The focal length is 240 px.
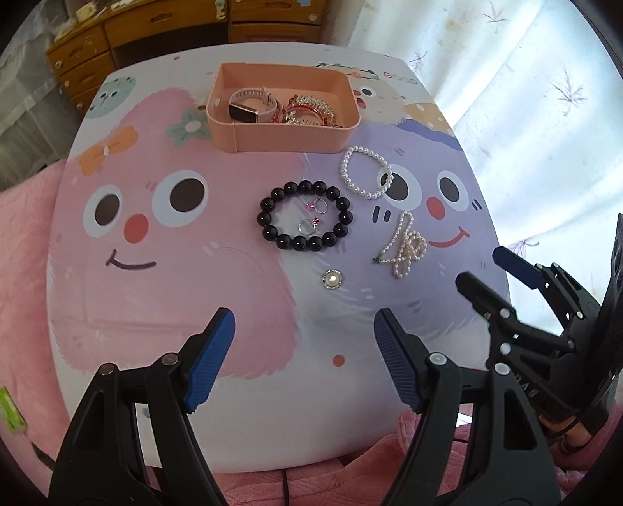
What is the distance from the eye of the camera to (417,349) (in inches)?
3.05

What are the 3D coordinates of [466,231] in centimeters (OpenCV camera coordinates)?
(23.3, -1.8, 28.8)

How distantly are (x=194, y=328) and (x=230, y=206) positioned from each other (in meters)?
0.130

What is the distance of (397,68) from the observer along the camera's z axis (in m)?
0.390

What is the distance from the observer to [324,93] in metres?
0.313

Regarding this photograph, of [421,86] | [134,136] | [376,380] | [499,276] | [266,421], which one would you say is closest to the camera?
[266,421]

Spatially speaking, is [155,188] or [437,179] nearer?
[155,188]

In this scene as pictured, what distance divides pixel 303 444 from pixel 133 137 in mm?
434

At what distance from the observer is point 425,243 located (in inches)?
10.28

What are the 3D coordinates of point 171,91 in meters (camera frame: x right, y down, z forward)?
(-0.212, -0.242, 0.277)

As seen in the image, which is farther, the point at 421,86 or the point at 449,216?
the point at 421,86

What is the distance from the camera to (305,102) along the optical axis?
278 mm

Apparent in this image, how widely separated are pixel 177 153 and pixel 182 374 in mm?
267

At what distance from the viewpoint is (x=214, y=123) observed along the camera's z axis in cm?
21.6

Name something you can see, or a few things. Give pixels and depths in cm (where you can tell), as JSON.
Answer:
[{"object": "pale-strapped watch", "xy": [254, 103]}, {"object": "bunched pearl necklace", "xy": [407, 245]}, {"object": "pink box", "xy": [233, 134], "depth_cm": 22.9}, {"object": "black bead bracelet", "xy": [269, 204]}, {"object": "round pearl brooch", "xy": [331, 278], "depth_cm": 23.6}, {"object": "low table", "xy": [249, 408], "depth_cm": 18.8}]

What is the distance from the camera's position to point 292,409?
195mm

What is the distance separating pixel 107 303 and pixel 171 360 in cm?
20.7

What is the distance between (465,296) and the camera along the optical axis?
14.2 cm
